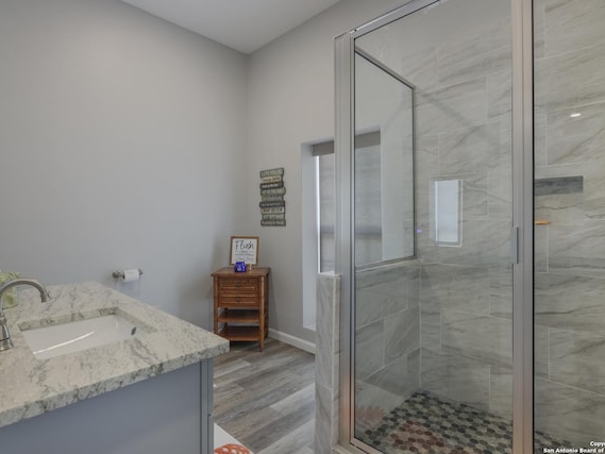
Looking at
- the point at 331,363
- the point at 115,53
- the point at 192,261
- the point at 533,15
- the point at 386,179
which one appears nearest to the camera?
the point at 533,15

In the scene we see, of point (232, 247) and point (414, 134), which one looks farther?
point (232, 247)

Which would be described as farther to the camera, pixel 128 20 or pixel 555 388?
pixel 128 20

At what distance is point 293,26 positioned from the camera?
3.06 m

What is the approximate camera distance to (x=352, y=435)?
1699 mm

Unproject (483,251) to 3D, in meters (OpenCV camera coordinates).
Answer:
(1.08, 0.15, 2.03)

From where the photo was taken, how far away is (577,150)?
1.77 m

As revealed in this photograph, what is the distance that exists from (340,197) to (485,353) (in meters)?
1.30

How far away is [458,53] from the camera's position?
2078 mm

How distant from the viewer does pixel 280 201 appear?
10.6ft

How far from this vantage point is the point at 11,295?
4.68 feet

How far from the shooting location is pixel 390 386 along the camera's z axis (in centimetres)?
199

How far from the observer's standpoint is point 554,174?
1.80 metres

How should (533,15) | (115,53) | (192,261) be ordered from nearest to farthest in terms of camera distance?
(533,15) → (115,53) → (192,261)

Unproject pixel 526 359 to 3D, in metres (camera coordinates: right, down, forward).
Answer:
(0.82, 0.49, 1.25)

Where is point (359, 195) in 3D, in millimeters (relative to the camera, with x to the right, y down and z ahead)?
(307, -171, 1809)

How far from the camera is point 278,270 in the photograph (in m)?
3.32

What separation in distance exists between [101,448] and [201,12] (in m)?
3.11

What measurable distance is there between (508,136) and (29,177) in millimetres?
2942

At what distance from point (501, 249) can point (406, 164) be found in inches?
29.3

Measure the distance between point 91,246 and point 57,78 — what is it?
1.24 m

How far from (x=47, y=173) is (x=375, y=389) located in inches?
102

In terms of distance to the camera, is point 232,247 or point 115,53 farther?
point 232,247
